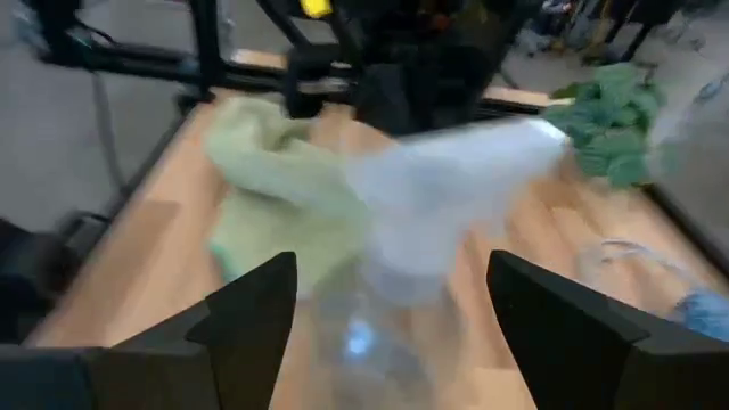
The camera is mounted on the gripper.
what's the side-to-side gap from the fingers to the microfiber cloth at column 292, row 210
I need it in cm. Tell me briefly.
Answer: Maybe 9.9 cm to the left.
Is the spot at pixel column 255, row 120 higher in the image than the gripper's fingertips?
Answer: Yes.
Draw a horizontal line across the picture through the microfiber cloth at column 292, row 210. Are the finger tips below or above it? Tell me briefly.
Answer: The finger tips appear below the microfiber cloth at column 292, row 210 in the picture.
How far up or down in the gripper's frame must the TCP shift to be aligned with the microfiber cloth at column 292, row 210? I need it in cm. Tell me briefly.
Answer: Shift 10.6 cm down.
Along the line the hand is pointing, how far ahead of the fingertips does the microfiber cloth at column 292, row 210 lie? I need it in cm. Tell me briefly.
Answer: 31.7 cm or so.
